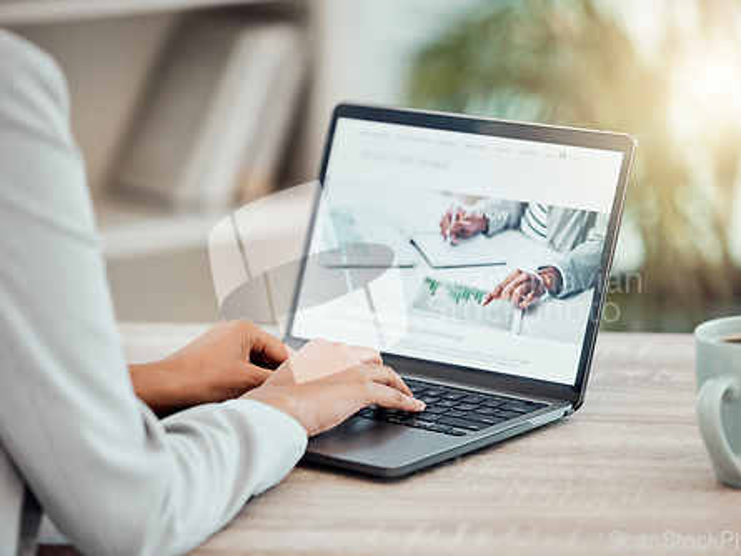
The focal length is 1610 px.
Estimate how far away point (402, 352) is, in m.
1.309
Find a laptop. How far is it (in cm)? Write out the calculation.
Position in the image: (447, 302)
Opposite edges: (397, 475), (510, 122)
Apparent size = √((510 − 397)² + (475 − 122)²) = 371 px
Actual size ≈ 29.4 cm
Depth = focal length × actual size ÷ apparent size = 1610 × 29.4 ÷ 371 = 127.6 cm
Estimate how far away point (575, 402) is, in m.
1.218
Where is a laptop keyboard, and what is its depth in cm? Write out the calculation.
Position in the image: (453, 410)
Opposite edges: (357, 413), (545, 405)
Apparent size = √((545 − 357)² + (413 − 405)²) = 188 px
Actual size ≈ 13.9 cm
Depth = focal length × actual size ÷ apparent size = 1610 × 13.9 ÷ 188 = 119.0 cm
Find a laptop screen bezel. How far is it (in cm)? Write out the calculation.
Position in the image: (512, 134)
Opposite edges: (445, 114), (575, 407)
Apparent size = √((575 − 445)² + (407 − 114)²) = 321 px
Actual size ≈ 25.6 cm
Depth = focal length × actual size ÷ apparent size = 1610 × 25.6 ÷ 321 = 128.4 cm
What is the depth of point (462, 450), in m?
1.109
